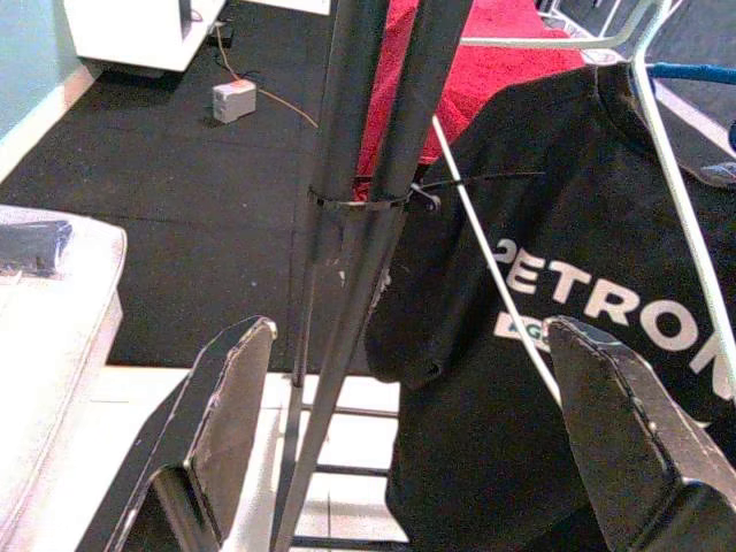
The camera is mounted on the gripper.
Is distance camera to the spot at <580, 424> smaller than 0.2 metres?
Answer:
yes
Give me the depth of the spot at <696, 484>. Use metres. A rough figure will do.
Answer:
0.06 metres
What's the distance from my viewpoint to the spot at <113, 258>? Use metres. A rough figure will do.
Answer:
0.63 metres
